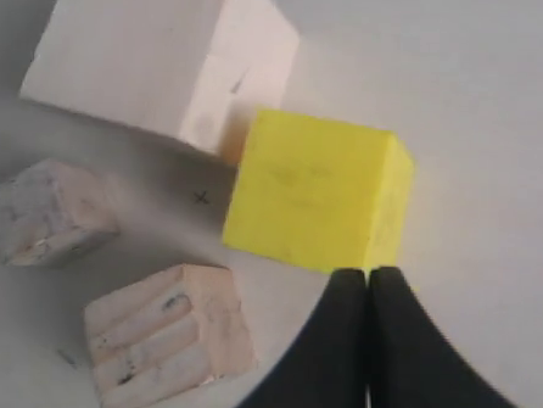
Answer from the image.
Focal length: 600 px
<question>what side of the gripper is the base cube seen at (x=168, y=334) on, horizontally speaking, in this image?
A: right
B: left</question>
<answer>B</answer>
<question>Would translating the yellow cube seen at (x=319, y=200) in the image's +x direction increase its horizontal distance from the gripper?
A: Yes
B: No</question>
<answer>B</answer>
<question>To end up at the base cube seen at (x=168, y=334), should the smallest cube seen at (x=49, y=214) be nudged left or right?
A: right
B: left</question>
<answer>A</answer>
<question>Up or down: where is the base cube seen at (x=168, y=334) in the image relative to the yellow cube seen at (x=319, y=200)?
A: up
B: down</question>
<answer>B</answer>
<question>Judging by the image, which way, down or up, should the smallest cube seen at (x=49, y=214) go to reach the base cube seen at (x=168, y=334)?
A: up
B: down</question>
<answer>B</answer>
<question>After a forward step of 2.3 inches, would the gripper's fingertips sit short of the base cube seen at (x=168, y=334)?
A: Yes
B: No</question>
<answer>A</answer>
